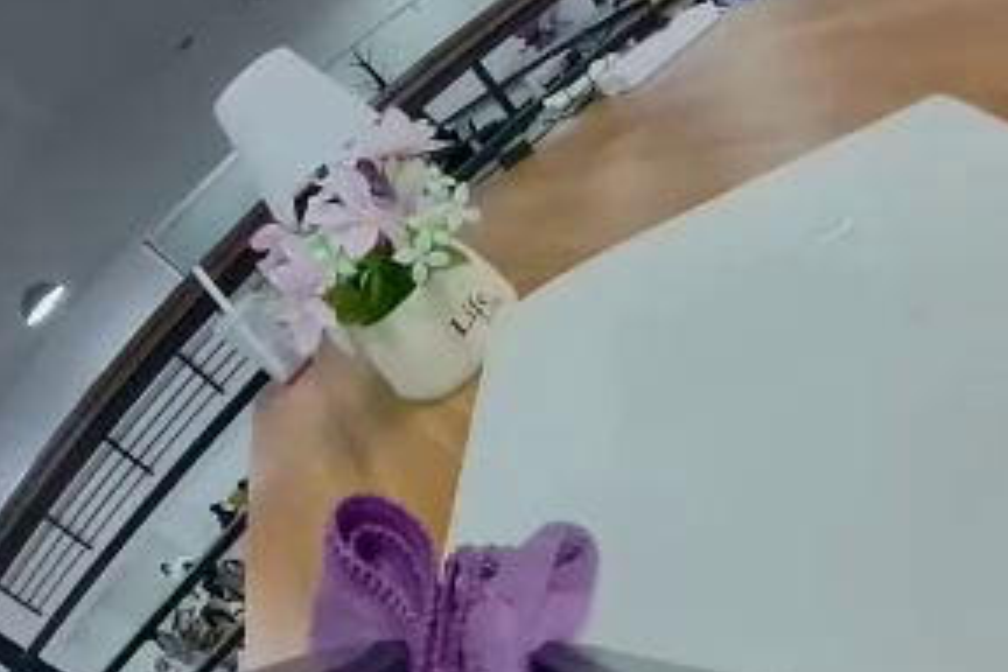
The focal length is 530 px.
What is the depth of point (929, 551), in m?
0.09
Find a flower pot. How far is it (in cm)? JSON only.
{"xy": [428, 348], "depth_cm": 38.9}
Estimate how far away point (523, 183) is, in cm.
71.1
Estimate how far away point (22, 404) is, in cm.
487.2
